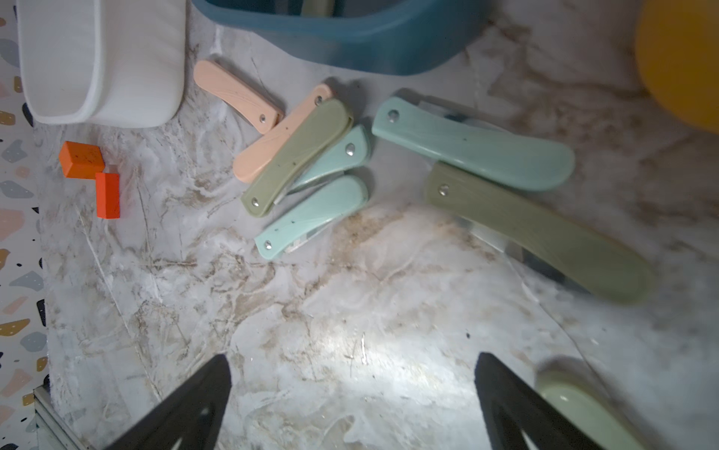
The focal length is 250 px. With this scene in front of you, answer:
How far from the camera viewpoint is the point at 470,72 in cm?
13.0

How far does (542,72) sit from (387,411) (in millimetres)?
195

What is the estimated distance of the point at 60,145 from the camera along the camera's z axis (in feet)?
1.217

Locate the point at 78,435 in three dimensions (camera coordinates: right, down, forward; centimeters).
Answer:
(-44.9, 32.3, 41.2)

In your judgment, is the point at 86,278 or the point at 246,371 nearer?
the point at 246,371

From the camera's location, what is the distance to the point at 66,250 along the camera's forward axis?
385mm

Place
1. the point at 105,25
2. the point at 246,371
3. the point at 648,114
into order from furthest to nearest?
the point at 246,371 > the point at 105,25 > the point at 648,114

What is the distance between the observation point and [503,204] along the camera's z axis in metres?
0.119

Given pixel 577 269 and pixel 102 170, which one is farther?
pixel 102 170

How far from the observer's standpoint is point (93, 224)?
13.28 inches

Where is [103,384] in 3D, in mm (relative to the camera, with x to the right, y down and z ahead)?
(-351, 211, 354)

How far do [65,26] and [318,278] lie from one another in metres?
0.343

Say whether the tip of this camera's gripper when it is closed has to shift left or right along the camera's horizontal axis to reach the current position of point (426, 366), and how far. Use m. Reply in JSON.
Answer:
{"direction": "right", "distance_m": 0.042}

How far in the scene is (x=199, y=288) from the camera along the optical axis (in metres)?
0.242

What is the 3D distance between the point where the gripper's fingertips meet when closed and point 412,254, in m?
0.072

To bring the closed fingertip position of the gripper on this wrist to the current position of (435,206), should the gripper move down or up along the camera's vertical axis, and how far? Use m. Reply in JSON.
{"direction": "up", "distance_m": 0.059}

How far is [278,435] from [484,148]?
0.811ft

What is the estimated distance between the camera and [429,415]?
0.493ft

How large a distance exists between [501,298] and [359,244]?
0.083 metres

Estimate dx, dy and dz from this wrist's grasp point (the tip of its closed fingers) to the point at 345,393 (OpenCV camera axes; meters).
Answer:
(-0.007, 0.060, 0.080)

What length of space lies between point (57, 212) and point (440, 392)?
22.83 inches

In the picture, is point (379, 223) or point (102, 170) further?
point (102, 170)

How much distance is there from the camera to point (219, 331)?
0.233 m

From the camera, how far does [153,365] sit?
290 mm

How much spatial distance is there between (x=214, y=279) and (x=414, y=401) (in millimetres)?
191

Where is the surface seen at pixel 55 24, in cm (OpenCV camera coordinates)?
(-28.6, -17.8, 24.2)

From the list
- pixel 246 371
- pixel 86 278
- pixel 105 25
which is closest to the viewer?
pixel 105 25
